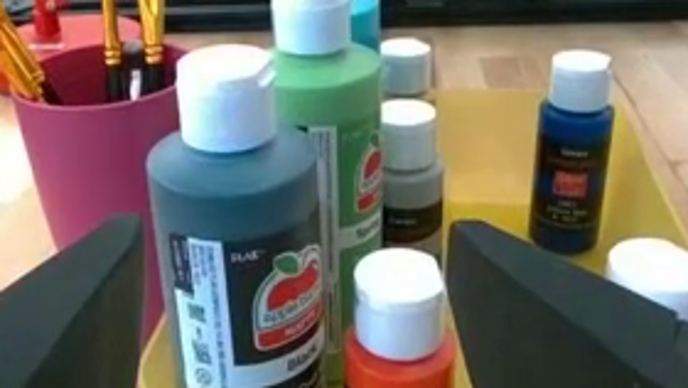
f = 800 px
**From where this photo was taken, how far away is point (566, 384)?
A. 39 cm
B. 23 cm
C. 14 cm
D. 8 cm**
D.

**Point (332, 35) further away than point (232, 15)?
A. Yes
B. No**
B.

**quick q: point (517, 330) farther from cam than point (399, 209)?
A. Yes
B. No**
B.

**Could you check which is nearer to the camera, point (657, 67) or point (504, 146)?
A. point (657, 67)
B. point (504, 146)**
B.

